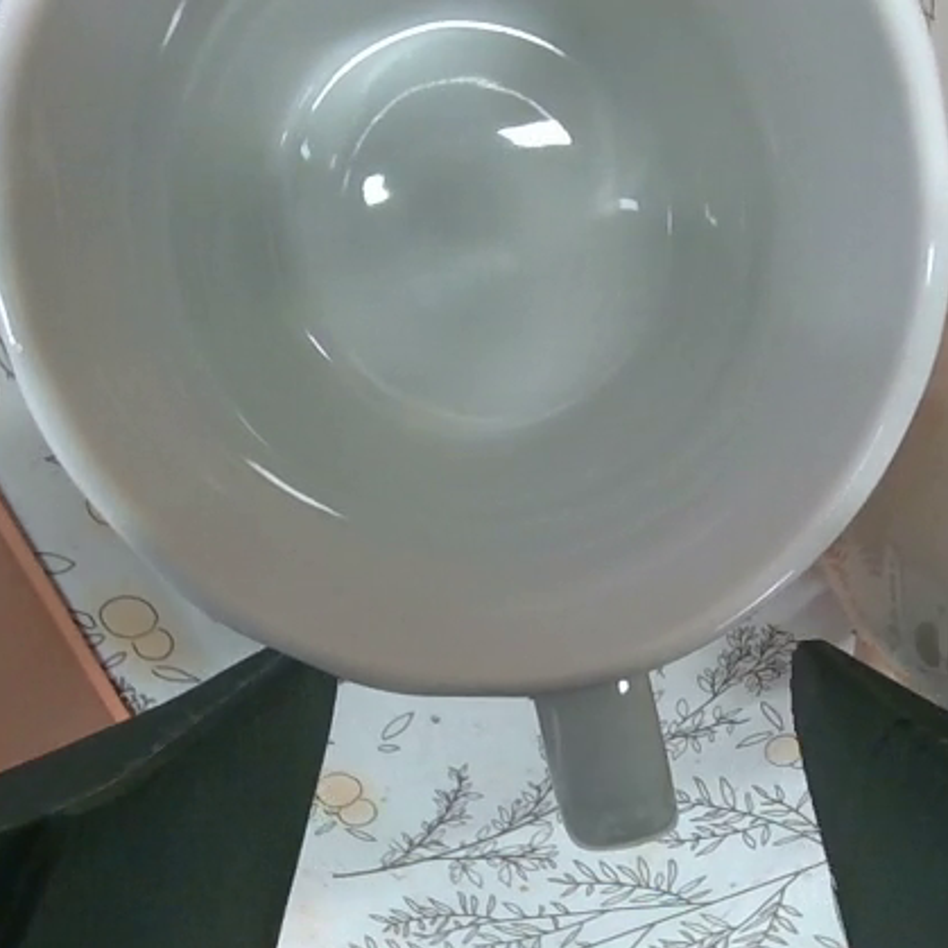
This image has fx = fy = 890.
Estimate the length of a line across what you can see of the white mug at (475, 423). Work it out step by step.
True size ≈ 8.2 cm
Endpoints: (37, 423), (908, 423)
Apparent size = 908 - 37 = 871 px
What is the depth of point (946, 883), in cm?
9.0
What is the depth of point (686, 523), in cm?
10.4
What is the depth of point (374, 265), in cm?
15.2
